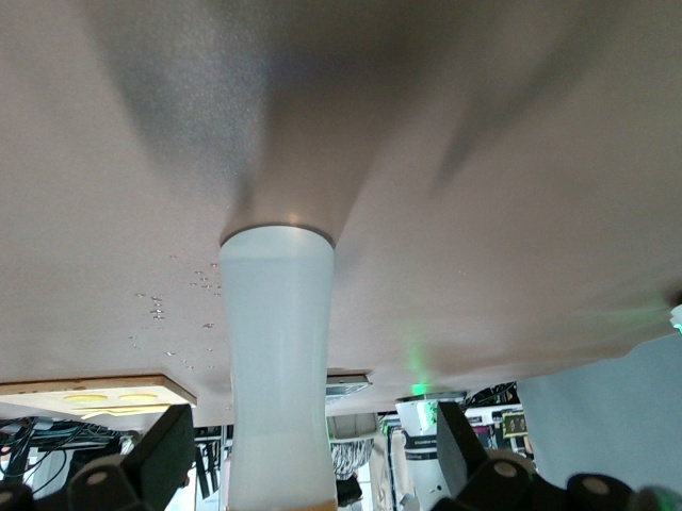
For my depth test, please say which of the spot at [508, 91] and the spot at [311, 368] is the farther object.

the spot at [311, 368]

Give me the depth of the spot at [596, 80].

151 mm

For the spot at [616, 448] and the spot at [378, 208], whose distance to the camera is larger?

the spot at [616, 448]

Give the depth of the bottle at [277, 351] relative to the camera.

218 mm

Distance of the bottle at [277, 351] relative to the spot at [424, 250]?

121 mm

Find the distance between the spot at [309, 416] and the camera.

213 mm

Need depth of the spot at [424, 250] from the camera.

279 mm

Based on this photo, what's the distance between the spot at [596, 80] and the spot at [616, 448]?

1819 mm

